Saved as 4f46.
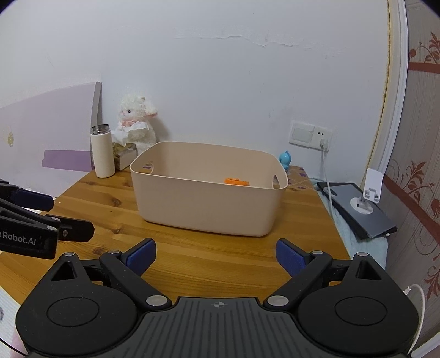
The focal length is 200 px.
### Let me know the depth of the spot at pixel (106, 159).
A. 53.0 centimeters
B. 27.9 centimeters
A

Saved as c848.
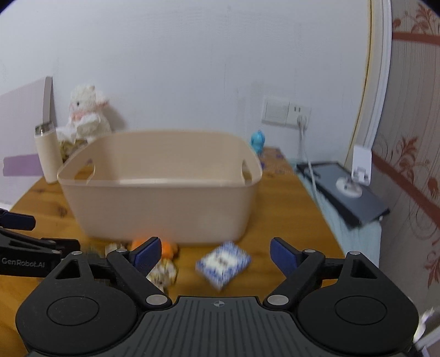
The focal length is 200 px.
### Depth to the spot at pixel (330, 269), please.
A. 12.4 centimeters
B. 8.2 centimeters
B

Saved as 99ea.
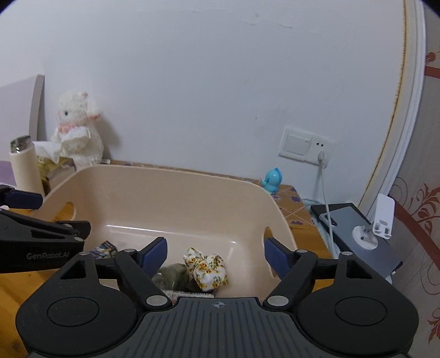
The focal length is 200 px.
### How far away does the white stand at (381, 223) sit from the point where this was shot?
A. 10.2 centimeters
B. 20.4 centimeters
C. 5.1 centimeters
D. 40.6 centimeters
D

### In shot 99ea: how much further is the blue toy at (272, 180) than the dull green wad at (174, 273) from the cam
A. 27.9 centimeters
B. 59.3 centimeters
A

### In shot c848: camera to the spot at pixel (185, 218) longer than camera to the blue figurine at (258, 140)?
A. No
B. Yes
A

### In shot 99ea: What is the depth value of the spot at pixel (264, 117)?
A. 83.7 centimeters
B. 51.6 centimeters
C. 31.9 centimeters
B

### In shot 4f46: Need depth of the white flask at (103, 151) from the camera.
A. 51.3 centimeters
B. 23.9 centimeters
A

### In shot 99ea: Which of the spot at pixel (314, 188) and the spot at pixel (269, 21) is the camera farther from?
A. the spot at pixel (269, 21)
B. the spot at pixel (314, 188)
B

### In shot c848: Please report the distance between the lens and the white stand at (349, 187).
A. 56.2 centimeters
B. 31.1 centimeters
A

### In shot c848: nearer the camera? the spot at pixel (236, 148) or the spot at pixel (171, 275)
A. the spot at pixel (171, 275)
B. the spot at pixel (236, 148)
A

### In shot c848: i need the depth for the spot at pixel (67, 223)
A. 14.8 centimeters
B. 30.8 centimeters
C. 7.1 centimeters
B

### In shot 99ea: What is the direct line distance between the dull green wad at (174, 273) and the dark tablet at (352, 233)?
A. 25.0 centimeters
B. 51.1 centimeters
B

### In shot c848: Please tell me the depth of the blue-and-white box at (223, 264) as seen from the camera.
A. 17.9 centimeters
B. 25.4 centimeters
B

